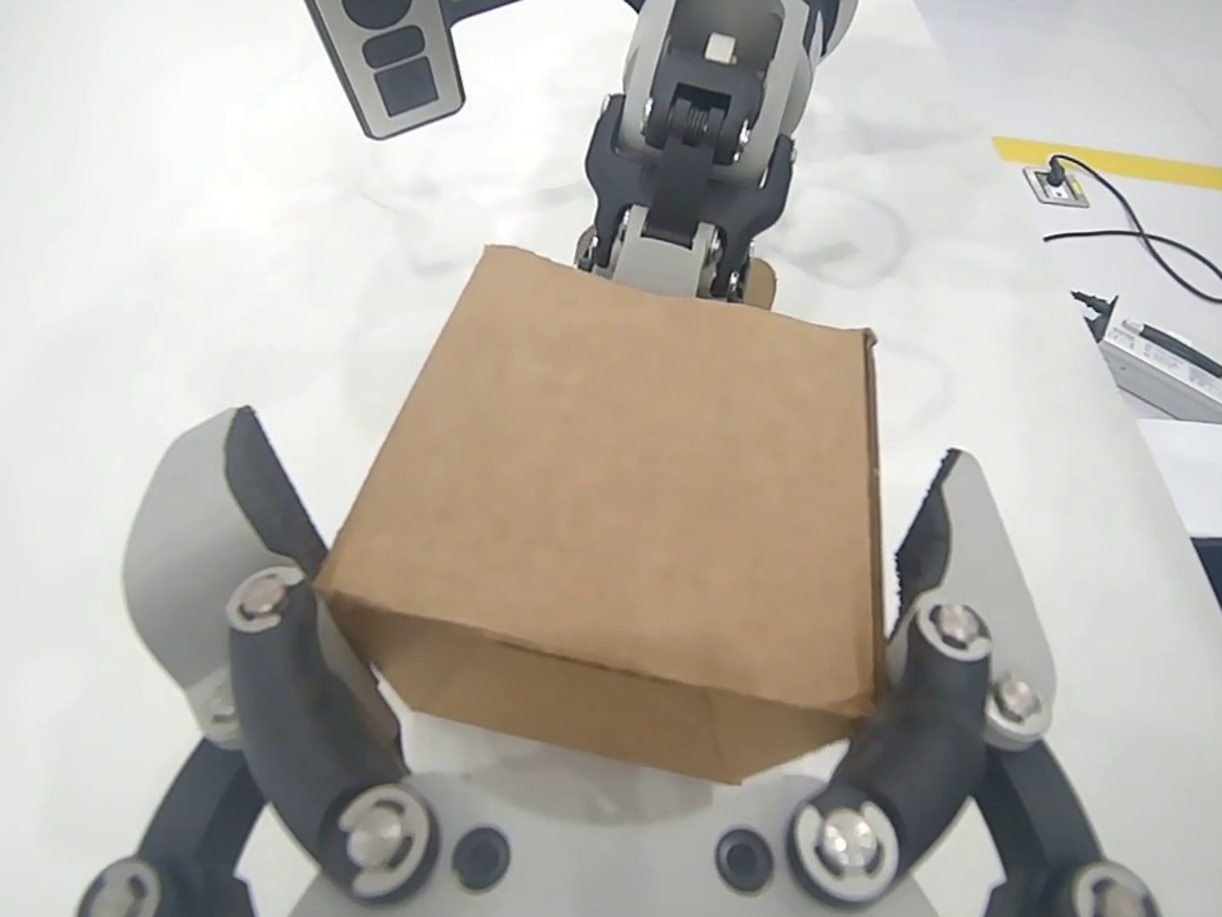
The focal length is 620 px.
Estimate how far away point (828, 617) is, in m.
0.09
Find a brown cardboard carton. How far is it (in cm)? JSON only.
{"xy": [610, 534], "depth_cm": 9.3}
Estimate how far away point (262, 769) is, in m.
0.06
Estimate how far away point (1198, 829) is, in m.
0.15
